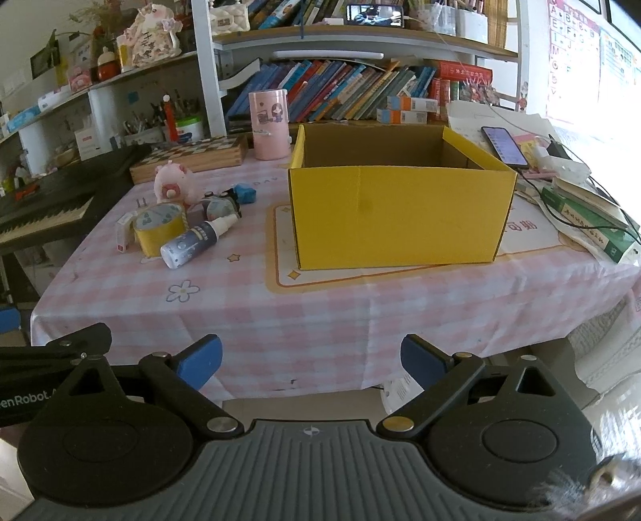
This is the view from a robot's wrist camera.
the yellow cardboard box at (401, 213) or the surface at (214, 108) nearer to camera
yellow cardboard box at (401, 213)
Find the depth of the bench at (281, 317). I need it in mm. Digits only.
302
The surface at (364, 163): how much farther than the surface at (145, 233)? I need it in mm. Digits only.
99
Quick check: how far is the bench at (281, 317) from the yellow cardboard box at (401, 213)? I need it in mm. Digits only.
160
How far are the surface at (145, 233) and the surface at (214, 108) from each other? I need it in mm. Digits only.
497
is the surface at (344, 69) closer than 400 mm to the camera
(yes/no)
no
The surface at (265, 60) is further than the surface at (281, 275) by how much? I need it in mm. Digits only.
370
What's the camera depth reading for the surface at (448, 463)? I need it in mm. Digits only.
42
